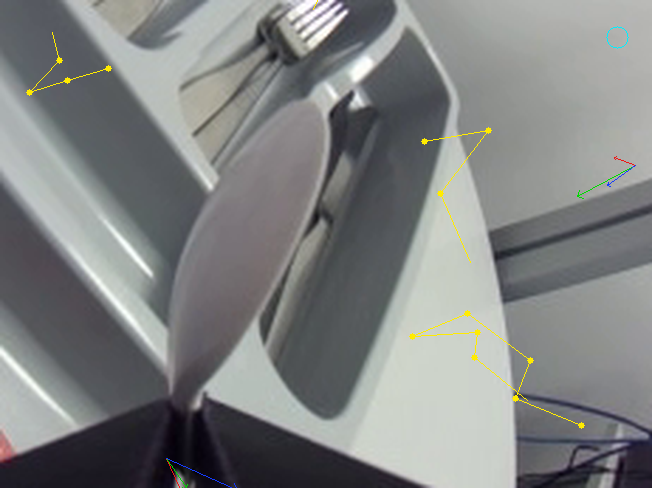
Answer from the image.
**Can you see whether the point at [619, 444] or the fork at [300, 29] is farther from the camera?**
point at [619, 444]

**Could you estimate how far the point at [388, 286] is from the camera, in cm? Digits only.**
26.4

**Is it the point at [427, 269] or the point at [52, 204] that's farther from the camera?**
point at [427, 269]

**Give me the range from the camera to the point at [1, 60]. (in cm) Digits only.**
16.4

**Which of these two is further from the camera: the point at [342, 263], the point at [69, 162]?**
point at [342, 263]

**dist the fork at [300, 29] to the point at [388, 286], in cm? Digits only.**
15.6

